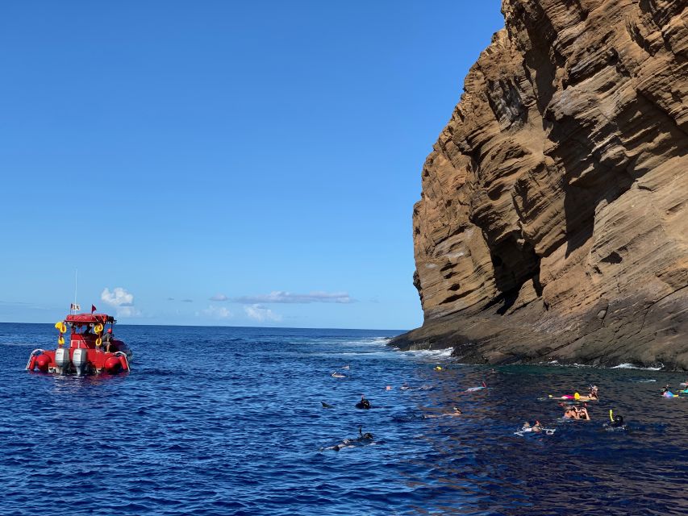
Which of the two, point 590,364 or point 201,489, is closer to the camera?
point 201,489

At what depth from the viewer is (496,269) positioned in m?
72.2

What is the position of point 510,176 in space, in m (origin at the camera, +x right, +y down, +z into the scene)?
(16.44, -7.98, 61.03)

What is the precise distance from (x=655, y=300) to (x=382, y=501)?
31429mm

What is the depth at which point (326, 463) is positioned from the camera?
22344 mm

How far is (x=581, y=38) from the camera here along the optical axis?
48.8 meters

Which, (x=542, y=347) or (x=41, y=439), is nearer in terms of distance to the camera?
(x=41, y=439)

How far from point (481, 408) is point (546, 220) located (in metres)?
28.0

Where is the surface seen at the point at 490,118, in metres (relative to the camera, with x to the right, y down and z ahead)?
(15.82, -15.00, 66.81)

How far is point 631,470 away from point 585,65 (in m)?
36.8

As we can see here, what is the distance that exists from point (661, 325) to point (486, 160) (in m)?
29.3

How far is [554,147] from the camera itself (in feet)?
170

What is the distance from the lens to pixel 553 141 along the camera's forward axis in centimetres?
5278

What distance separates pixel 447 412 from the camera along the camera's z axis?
107ft

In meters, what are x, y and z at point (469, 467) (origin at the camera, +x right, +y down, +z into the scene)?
(4.26, 7.09, 20.98)

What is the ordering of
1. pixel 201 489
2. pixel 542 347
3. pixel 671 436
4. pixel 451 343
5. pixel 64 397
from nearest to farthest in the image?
1. pixel 201 489
2. pixel 671 436
3. pixel 64 397
4. pixel 542 347
5. pixel 451 343

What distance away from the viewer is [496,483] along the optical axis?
19.0 m

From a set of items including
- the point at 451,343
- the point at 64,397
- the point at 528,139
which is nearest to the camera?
the point at 64,397

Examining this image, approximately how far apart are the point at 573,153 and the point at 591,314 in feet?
43.0

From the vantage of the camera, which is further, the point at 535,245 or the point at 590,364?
the point at 535,245

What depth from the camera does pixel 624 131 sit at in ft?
148

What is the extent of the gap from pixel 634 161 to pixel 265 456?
3569 cm

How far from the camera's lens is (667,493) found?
17.2 meters
